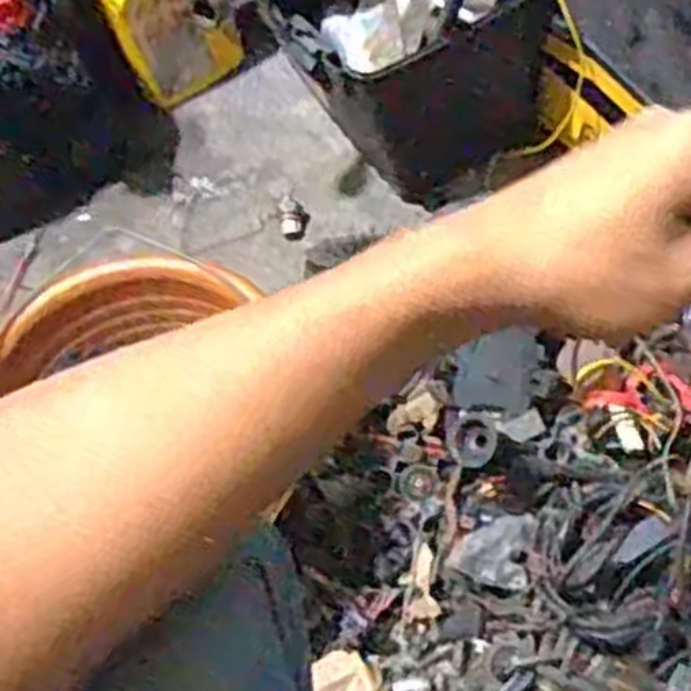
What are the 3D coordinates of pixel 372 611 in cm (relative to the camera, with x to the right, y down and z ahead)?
(2.3, 20.6, 79.5)

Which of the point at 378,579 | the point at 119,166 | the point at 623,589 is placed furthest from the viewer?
the point at 119,166

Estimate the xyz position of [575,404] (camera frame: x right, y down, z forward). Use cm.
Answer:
(18.3, 4.6, 79.0)

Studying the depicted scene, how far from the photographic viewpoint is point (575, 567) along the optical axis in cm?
72.8

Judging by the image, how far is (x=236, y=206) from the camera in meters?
1.06

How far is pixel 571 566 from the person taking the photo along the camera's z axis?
0.73 metres

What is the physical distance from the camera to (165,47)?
1053 mm

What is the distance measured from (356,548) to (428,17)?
0.45 metres

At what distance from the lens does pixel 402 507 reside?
815 mm

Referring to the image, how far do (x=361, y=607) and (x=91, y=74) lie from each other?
0.60 meters

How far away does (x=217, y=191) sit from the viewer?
106.7cm

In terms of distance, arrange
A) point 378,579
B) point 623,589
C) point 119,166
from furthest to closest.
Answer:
point 119,166 → point 378,579 → point 623,589

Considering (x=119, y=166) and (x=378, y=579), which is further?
(x=119, y=166)

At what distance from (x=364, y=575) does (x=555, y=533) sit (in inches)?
6.23

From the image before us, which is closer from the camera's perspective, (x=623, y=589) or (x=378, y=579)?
(x=623, y=589)

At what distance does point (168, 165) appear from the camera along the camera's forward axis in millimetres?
1121

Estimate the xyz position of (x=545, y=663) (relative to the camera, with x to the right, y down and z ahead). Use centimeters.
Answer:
(14.9, 23.4, 73.9)

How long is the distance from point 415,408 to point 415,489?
0.215 feet

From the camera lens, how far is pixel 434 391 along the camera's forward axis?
2.664ft

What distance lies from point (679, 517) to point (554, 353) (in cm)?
16.4

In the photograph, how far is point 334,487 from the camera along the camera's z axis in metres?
0.82

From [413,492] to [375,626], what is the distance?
107mm
